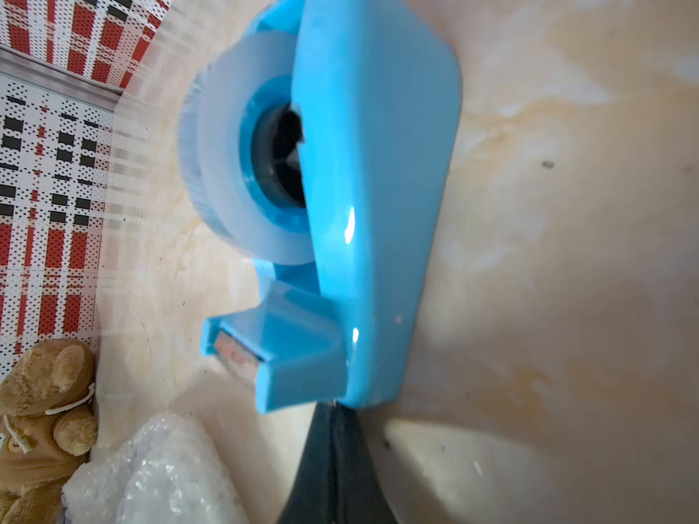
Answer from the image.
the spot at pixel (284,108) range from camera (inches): 2.7
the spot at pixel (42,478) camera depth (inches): 15.8
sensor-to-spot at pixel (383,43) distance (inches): 2.4
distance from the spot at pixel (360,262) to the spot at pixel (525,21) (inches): 2.7
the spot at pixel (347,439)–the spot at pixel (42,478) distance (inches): 23.9
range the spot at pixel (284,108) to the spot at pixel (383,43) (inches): 1.0
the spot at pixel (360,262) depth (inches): 2.6
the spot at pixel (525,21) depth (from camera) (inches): 2.9
